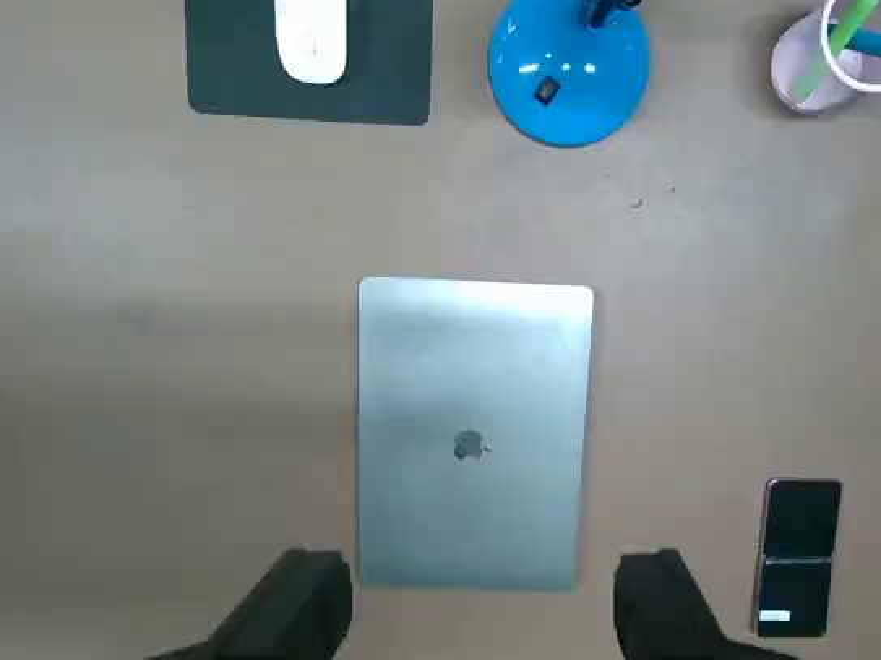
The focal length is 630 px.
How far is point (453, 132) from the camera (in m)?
0.552
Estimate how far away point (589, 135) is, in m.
0.546
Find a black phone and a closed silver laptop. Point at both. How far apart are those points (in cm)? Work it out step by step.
Black phone: at (802, 553), depth ≈ 62.5 cm
Closed silver laptop: at (474, 433), depth ≈ 59.7 cm
Difference in the image plane ≈ 34.8 cm
Depth difference = 62.5 - 59.7 = 2.8 cm
Total distance = √(difference in the image plane² + depth difference²) = √(34.8² + 2.8²) = 34.9 cm
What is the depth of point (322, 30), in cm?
51.2
